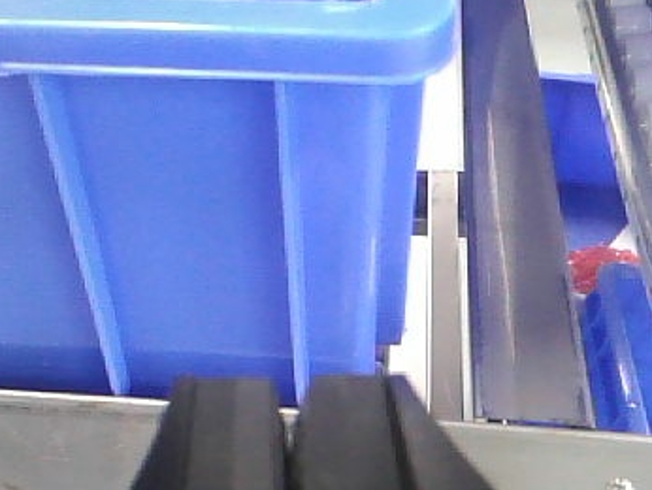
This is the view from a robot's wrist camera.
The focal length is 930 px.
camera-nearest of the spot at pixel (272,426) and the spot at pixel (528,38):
The spot at pixel (272,426).
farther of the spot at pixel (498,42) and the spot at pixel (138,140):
The spot at pixel (498,42).
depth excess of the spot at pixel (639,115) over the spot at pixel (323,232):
229 millimeters.
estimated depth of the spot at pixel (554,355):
342 millimeters.
